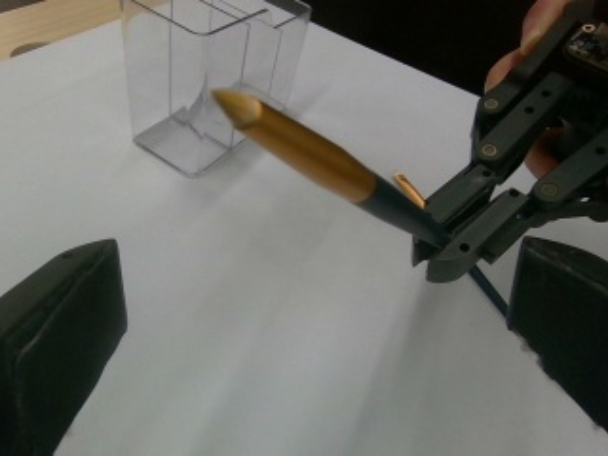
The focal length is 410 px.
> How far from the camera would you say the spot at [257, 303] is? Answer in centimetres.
The camera is 22.9 centimetres from the spot at [257, 303].
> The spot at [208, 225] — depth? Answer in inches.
Looks like 10.0 inches.
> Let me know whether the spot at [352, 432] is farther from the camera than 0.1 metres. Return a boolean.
True
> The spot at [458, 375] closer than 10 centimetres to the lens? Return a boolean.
False
